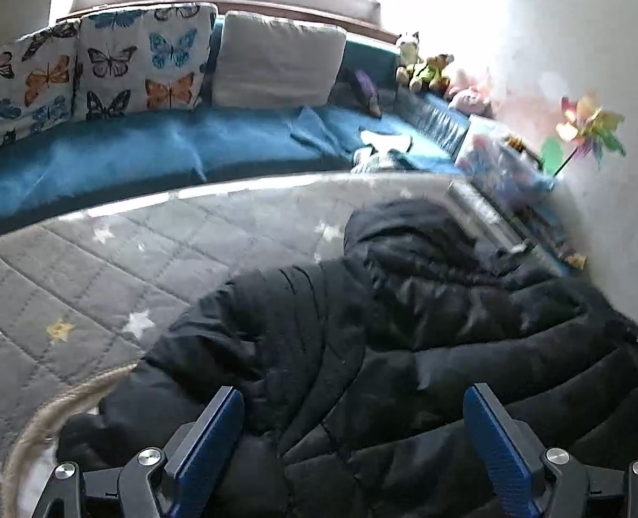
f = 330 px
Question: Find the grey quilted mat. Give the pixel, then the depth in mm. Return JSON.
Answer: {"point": [83, 291], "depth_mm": 272}

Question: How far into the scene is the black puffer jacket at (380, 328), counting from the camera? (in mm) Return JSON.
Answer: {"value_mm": 218}

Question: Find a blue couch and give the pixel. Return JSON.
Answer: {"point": [110, 155]}

